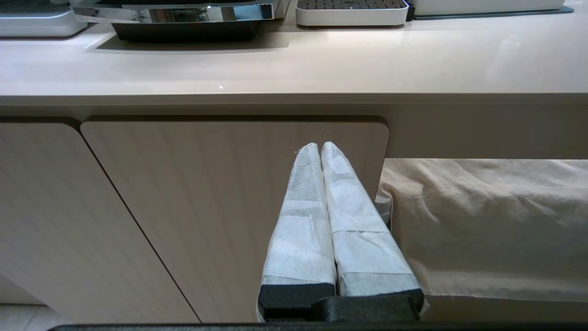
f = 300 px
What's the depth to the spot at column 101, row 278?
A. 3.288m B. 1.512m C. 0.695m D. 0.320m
C
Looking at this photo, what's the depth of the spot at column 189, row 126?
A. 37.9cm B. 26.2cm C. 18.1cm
A
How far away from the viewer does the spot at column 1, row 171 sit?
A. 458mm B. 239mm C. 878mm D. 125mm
A
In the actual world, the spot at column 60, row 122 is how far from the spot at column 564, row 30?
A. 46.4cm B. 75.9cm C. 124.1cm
B
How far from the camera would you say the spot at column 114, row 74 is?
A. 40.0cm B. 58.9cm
A
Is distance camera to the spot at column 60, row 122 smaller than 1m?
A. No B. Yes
B
